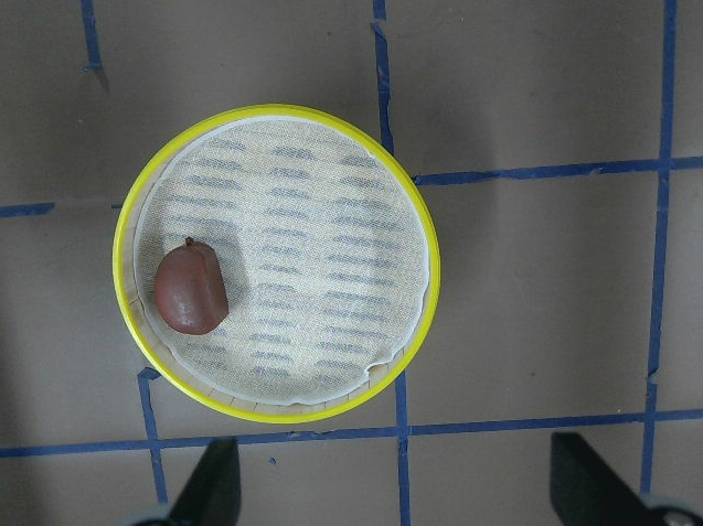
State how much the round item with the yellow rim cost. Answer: Can't tell its price
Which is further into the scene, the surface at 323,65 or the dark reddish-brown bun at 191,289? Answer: That's the surface at 323,65.
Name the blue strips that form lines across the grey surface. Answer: Blue tape
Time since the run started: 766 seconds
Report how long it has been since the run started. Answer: It has been 766 seconds since the run started.
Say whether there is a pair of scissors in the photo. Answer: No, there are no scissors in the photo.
